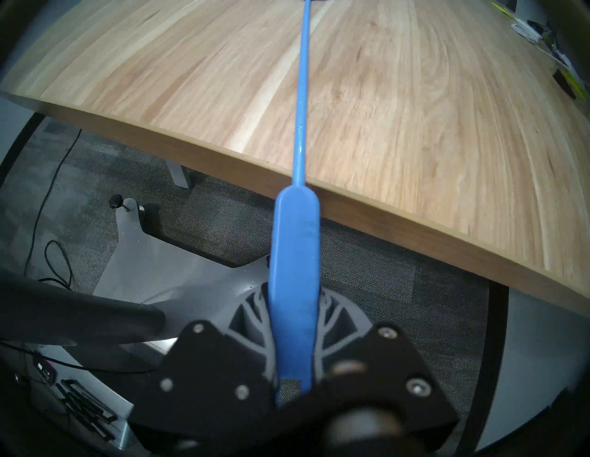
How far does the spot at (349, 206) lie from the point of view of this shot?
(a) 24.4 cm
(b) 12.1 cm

b

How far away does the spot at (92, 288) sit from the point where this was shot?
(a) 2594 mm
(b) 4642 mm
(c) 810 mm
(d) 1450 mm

c

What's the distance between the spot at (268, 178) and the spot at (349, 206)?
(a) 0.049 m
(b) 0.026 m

a

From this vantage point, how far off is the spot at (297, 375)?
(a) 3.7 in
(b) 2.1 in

a

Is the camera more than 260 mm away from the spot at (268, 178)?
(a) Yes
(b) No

b

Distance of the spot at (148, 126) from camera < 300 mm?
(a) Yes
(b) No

a

